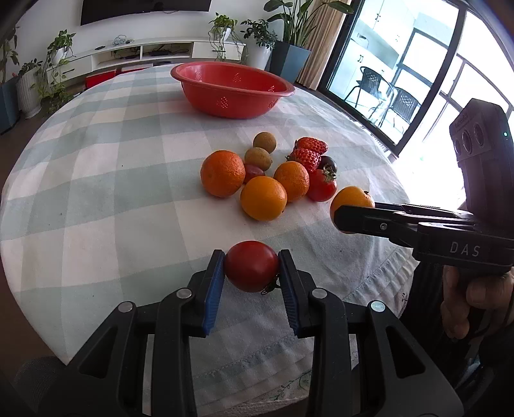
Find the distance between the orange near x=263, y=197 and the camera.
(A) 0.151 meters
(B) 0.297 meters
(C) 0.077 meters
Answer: A
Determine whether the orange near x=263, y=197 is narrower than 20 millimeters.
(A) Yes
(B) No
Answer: B
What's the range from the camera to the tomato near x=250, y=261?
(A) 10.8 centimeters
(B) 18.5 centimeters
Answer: A
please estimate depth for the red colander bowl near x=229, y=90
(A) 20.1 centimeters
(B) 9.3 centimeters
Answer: A
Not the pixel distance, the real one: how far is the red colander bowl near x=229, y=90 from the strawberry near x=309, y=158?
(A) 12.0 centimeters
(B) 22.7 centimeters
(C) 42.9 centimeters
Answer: A
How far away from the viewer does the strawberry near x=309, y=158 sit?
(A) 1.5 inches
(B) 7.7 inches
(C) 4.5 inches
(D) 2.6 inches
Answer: B
